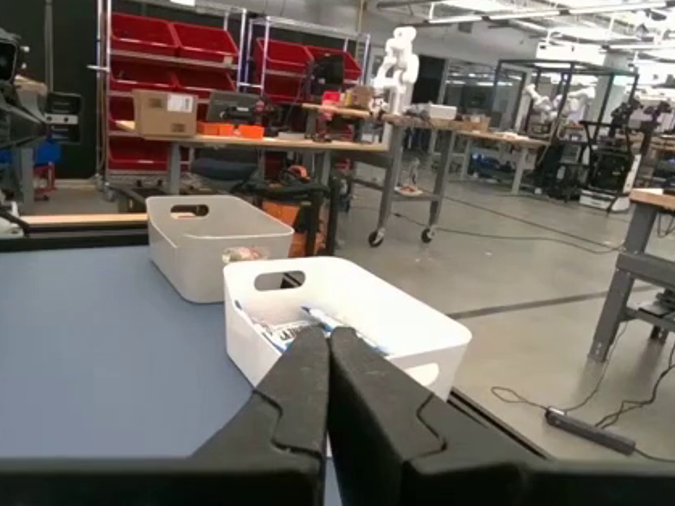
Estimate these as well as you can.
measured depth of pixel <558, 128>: 6.14 meters.
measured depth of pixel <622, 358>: 2.68 meters.
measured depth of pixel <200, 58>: 4.20 meters.
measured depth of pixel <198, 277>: 0.56 meters.
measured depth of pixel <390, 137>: 3.77 meters.
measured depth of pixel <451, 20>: 5.69 meters.
